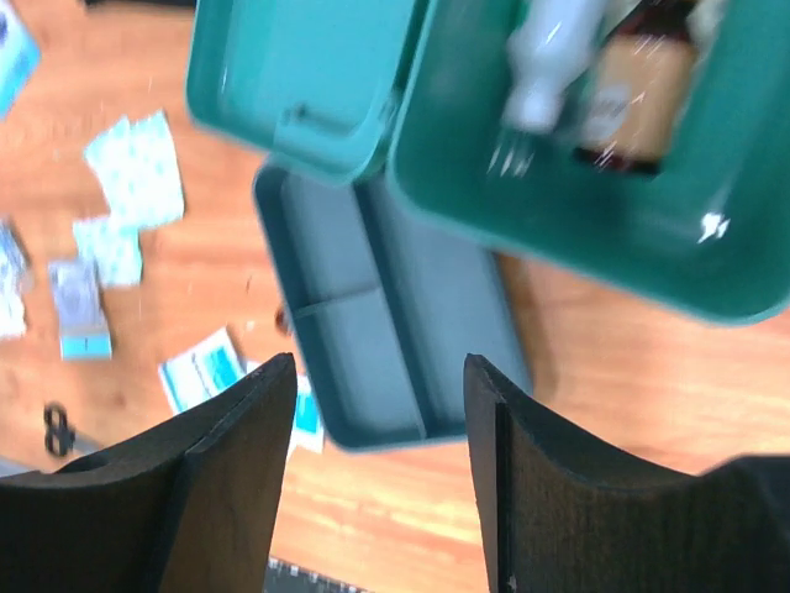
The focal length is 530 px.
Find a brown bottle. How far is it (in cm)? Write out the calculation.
Location: (649, 54)
Edge pixels: (599, 69), (687, 95)
Apparent size = √((687 - 599)² + (95 - 69)²) = 92 px
True size ≈ 4.2 cm
Distance from the camera = focal length × true size / apparent size = 530 × 4.2 / 92 = 24.2 cm
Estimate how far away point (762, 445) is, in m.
0.290
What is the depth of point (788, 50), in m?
0.254
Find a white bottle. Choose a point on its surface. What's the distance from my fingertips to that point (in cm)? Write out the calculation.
Where the fingertips would meet: pixel (378, 363), depth ≈ 14.9 cm
White bottle: pixel (552, 42), depth ≈ 25.9 cm
Forward = object depth - fingertip depth = 25.9 - 14.9 = 11.0 cm
Right of the fingertips ≈ 8.1 cm
Down from the fingertips ≈ -14.3 cm
Straight-line distance = √(forward² + right² + down²) = √(11.0² + 8.1² + (-14.3)²) = 19.8 cm
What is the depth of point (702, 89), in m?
0.272
